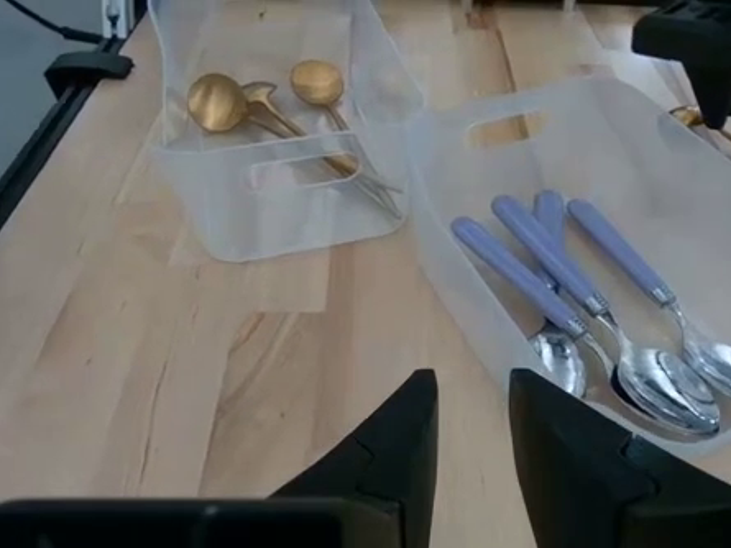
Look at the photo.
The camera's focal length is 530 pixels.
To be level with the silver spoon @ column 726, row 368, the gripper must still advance 14.0 cm.
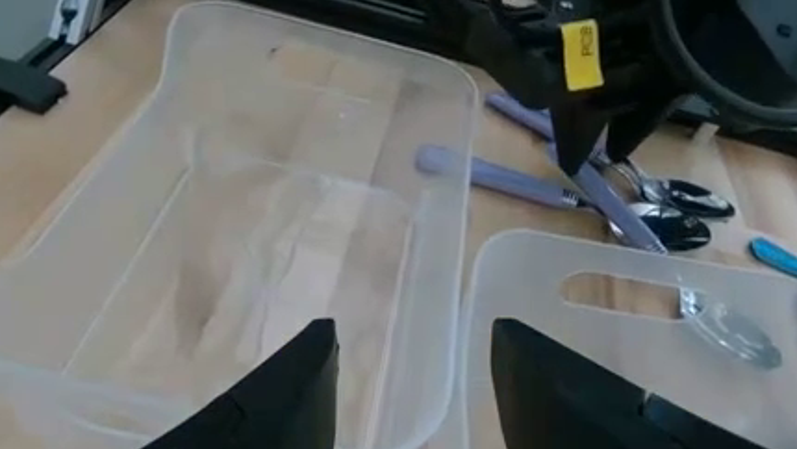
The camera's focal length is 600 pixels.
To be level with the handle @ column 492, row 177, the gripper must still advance 25.5 cm.
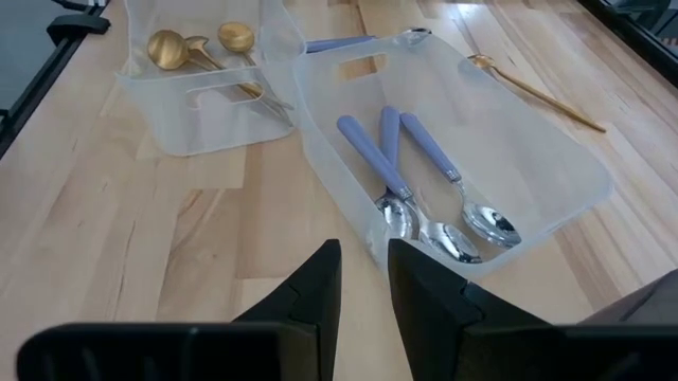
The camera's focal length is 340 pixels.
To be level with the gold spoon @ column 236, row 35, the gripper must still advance 33.0 cm.
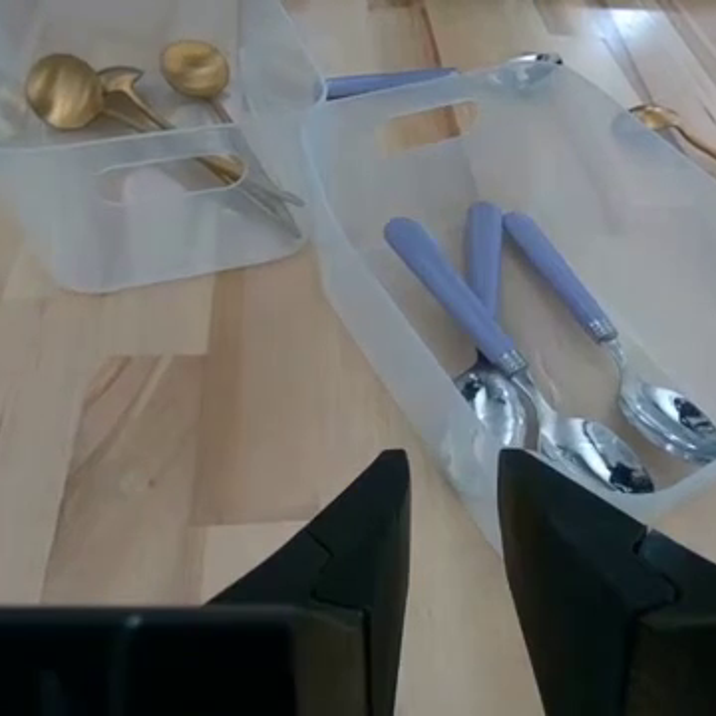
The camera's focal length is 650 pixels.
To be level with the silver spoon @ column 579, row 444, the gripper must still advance 13.1 cm.
